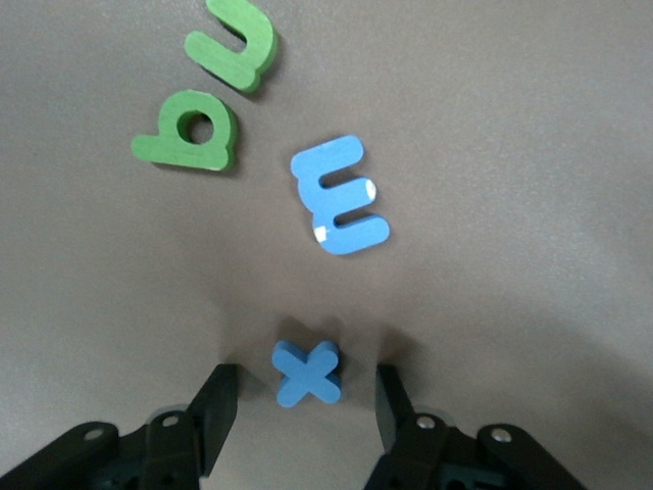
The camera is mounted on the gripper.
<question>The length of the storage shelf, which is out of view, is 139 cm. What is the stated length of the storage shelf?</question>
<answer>139 cm</answer>
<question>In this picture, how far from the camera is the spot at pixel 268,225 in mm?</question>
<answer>139 millimetres.</answer>
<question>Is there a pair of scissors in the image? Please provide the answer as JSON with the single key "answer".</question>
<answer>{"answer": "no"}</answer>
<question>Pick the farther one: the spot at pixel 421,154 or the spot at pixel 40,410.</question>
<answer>The spot at pixel 40,410.</answer>
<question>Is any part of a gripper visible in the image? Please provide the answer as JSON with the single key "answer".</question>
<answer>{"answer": "yes"}</answer>
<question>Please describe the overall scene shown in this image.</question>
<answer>Several colourful letter-shaped pieces lie on a plain greyish surface, some of them green and others blue. Two black gripper fingers extend into view from the bottom edge, with an x-shaped piece lying between their tips. The surface is otherwise clear, with soft shadows falling across it.</answer>
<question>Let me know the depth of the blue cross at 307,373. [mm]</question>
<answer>143 millimetres.</answer>
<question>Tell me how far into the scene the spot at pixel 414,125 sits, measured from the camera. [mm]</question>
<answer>128 millimetres.</answer>
